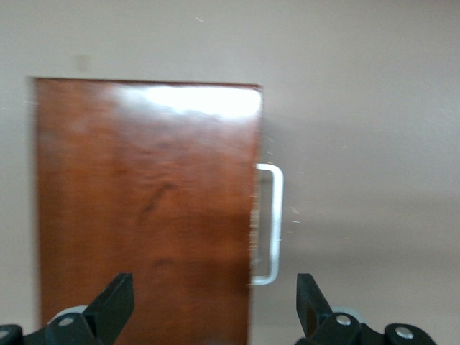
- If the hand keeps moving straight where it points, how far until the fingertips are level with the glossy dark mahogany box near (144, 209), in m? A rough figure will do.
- 0.16 metres.
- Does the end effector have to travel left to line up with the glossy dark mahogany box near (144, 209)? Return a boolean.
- True
